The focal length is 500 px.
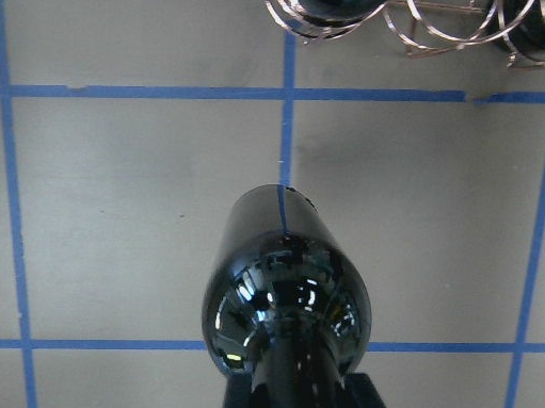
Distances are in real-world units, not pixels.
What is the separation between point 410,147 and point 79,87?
0.29m

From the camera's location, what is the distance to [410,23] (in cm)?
42.4

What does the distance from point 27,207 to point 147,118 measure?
0.14 m

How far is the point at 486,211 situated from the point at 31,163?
413mm

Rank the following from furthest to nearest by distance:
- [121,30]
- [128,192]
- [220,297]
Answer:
[128,192] > [121,30] > [220,297]

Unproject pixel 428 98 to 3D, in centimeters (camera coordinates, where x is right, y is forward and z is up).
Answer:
(13.5, 43.7, 9.1)

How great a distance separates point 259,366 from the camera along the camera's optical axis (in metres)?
0.16

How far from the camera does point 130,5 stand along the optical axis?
1.361 feet

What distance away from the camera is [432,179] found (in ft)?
1.48

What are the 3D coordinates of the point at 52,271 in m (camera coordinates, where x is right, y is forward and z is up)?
(-0.206, 0.458, -0.063)

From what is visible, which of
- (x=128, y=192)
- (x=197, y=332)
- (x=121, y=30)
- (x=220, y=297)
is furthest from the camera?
(x=197, y=332)

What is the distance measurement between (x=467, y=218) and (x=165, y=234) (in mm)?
278

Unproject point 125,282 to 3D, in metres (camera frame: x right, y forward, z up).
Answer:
(-0.139, 0.462, -0.074)

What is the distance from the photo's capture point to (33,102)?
0.43 m

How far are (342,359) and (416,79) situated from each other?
30.9 centimetres

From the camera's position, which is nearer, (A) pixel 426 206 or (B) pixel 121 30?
(B) pixel 121 30

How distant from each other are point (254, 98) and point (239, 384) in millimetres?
320

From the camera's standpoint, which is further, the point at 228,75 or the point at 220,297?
the point at 228,75

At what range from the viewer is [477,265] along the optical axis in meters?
0.47

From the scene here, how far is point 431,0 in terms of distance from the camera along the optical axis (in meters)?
0.42

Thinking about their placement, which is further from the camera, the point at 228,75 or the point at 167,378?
the point at 167,378

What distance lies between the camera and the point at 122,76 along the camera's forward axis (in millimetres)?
426

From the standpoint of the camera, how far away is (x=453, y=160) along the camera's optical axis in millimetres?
449
